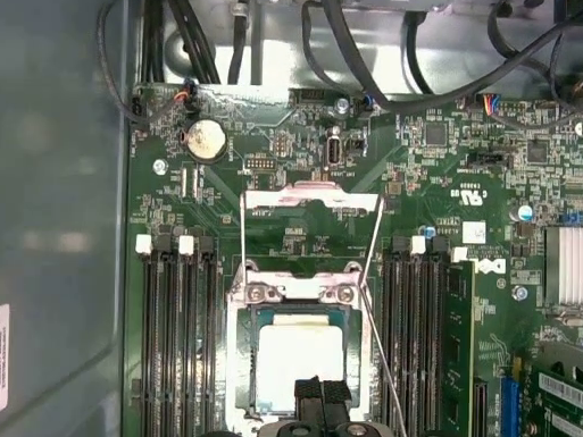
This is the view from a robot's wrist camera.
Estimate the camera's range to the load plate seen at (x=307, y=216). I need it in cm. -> 24.1 centimeters.
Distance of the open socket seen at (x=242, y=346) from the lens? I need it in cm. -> 23.4 centimeters.
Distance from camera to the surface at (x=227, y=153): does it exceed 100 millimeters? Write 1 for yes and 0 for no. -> 1
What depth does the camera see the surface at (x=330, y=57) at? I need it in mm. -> 259 millimeters.
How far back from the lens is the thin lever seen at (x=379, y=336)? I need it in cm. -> 23.9 centimeters.
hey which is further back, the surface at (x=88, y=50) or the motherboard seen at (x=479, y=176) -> The motherboard seen at (x=479, y=176).
